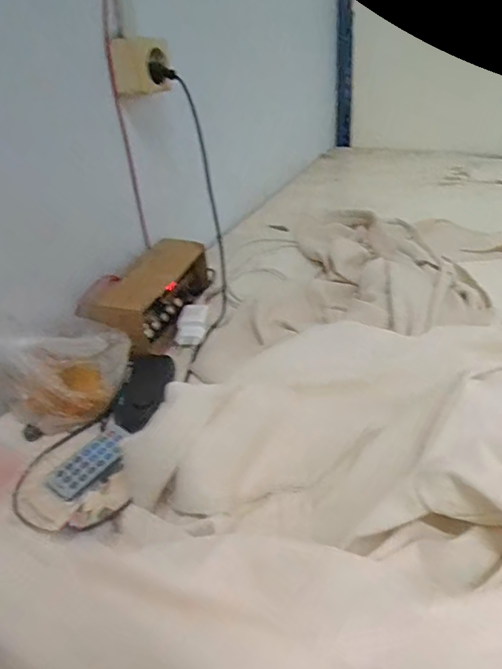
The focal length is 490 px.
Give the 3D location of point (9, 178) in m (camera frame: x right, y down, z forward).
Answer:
(-0.216, -0.139, 0.440)

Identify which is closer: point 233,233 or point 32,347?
point 32,347

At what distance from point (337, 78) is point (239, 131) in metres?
0.361

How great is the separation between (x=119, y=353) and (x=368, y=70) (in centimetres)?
90.2

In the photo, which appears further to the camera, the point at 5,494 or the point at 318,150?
the point at 318,150

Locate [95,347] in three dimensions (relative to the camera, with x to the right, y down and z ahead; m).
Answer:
(-0.163, 0.013, 0.516)

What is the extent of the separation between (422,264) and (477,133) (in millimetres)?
720

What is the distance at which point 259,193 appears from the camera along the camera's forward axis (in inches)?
38.00

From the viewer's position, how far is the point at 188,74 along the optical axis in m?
0.698

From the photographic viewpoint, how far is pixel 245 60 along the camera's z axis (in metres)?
0.808

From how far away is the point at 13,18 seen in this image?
0.379 metres

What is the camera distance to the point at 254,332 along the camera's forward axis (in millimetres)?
615

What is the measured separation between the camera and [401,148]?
3.852 ft

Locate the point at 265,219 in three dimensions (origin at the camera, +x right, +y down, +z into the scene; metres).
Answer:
(0.027, -0.215, 0.920)

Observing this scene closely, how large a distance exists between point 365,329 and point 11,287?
0.389 metres

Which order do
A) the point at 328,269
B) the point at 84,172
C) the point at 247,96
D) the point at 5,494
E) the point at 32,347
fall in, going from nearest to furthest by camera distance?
the point at 5,494, the point at 32,347, the point at 84,172, the point at 328,269, the point at 247,96

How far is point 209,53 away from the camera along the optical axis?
0.727m

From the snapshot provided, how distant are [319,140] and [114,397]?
0.817 meters

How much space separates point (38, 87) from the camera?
437 mm

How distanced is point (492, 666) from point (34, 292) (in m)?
0.547

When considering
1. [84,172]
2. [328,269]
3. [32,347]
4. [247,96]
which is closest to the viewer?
[32,347]

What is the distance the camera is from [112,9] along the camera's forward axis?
0.524 metres

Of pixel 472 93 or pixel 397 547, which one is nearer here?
pixel 397 547
